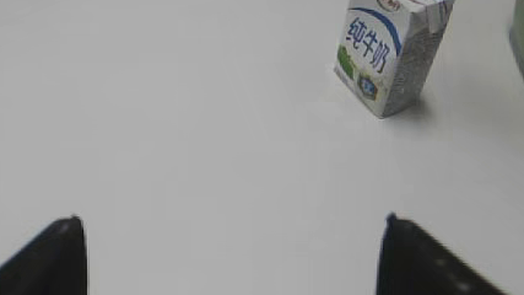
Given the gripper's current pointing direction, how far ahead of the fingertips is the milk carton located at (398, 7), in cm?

around 31.8 cm

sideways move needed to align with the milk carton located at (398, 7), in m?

right 0.120 m

